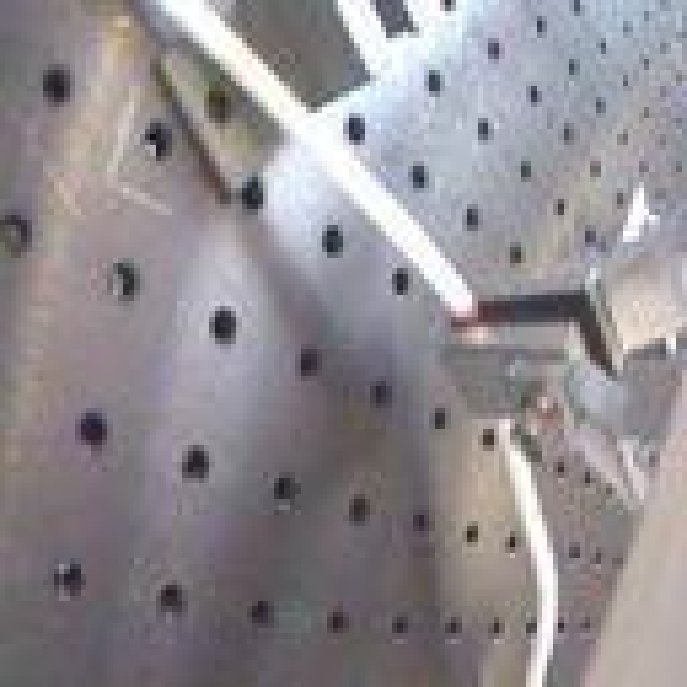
1. Is the bracket at <201, 126> at a shallower depth than the spot at <582, 72>?
yes
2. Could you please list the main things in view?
Perforated metal surface, white cable, metal brackets
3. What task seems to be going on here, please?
A white cable seems to be being handled or routed near a metal fitting on a perforated metal surface.
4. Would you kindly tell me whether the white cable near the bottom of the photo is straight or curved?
Slightly curved
